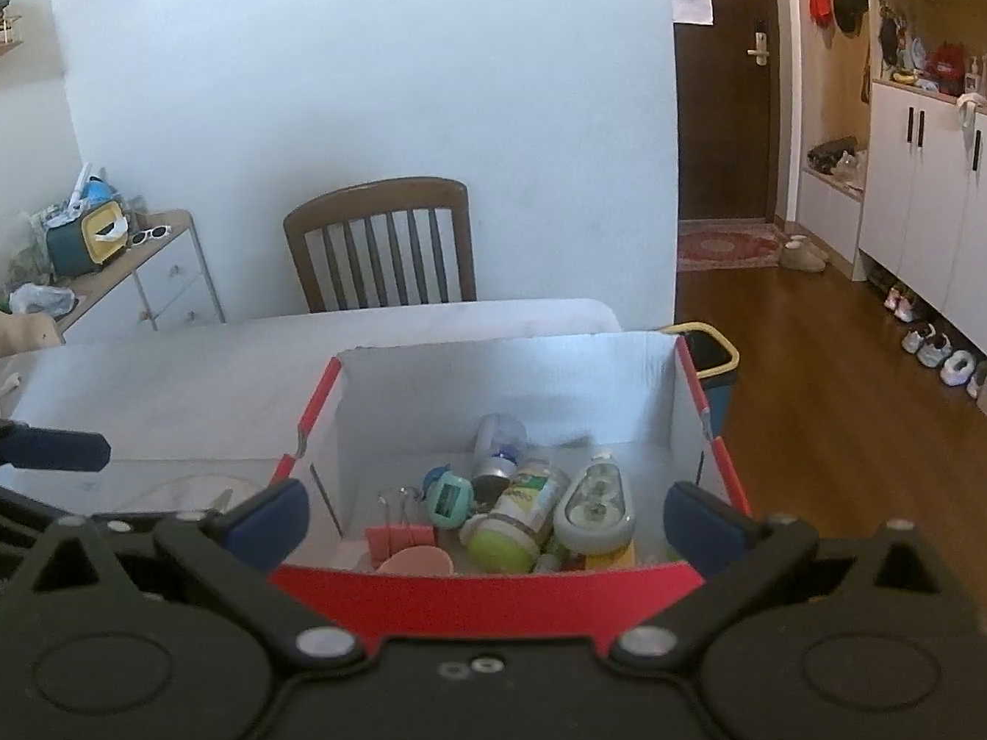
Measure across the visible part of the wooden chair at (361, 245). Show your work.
True size ≈ 43.6 cm
Endpoints: (290, 251), (471, 237)
Size in pixels = √((471 − 290)² + (251 − 237)²) = 182 px
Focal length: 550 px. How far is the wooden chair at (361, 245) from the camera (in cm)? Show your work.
Depth = focal length × true size / size in pixels = 550 × 43.6 / 182 = 131.8 cm
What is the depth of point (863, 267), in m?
2.078
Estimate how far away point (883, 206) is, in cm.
178.7
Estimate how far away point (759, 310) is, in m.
2.038
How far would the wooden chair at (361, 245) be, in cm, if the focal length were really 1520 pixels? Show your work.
Depth = focal length × true size / size in pixels = 1520 × 43.6 / 182 = 364.1 cm
